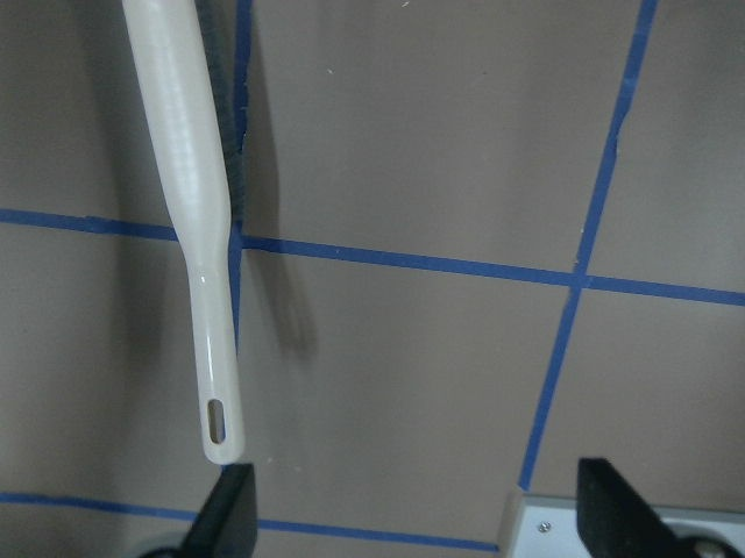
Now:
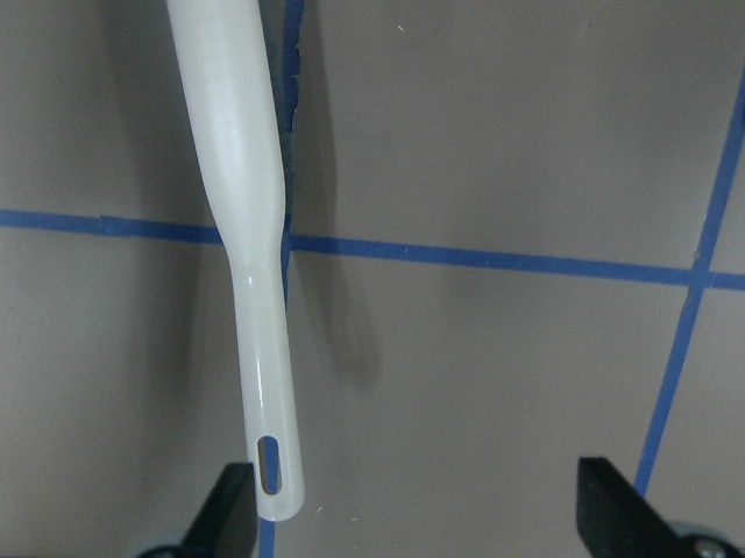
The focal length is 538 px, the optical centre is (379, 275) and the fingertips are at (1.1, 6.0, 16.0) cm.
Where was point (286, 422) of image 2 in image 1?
[230, 389]
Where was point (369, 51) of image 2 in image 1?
[305, 89]
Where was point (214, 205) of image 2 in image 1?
[174, 218]
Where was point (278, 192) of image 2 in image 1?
[225, 208]
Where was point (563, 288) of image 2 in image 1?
[466, 286]
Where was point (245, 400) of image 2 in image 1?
[198, 371]
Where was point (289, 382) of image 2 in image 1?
[233, 357]
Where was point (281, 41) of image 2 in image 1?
[231, 79]
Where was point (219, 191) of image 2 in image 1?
[177, 206]
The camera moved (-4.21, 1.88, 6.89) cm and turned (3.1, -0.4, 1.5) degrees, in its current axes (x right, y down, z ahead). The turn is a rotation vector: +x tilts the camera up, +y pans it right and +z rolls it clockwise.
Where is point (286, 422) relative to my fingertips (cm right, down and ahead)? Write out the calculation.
In image 1: (230, 389)
Lens distortion: small
Without the rotation = (230, 389) rotated by (-3.1, 0.4, -1.5) degrees = (236, 423)
Disparity in x = 236 − 286 = -50 px
Pixels from centre = 236 − 379 = -143 px
Depth = (focal length × move right − pixels from centre × move ahead) ÷ disparity = (538 × (-4.21) − (-143) × 6.89) ÷ (-50) = (-2264.98 − (-985.27)) ÷ (-50) = -1279.71 ÷ (-50) = 25.6 cm
Right of the camera = (x − centre x) × depth ÷ focal length = (286 − 379) × 25.6 ÷ 538 = -4.4 cm
Down from the camera = (y − centre y) × depth ÷ focal length = (422 − 275) × 25.6 ÷ 538 = 7.0 cm
From the fingertips = (right, down, depth) − fingertips = (-4.4, 7.0, 25.6) − (1.1, 6.0, 16.0) = (-5.5, 1.0, 9.6) cm
Between the fingers? no
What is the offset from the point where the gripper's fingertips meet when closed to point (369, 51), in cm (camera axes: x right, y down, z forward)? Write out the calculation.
In image 1: (305, 89)
Lens distortion: small
Without the rotation = (305, 89) rotated by (-3.1, 0.4, -1.5) degrees = (306, 123)
Disparity in y = 123 − 51 = 72 px
Pixels from centre = 123 − 275 = -152 px
Depth = (focal length × move down − pixels from centre × move ahead) ÷ disparity = (538 × 1.88 − (-152) × 6.89) ÷ 72 = (1011.44 − (-1047.28)) ÷ 72 = 2058.72 ÷ 72 = 28.6 cm
Right of the camera = (x − centre x) × depth ÷ focal length = (369 − 379) × 28.6 ÷ 538 = -0.5 cm
Down from the camera = (y − centre y) × depth ÷ focal length = (51 − 275) × 28.6 ÷ 538 = -11.9 cm
From the fingertips = (right, down, depth) − fingertips = (-0.5, -11.9, 28.6) − (1.1, 6.0, 16.0) = (-1.6, -17.9, 12.6) cm
Between the fingers? no
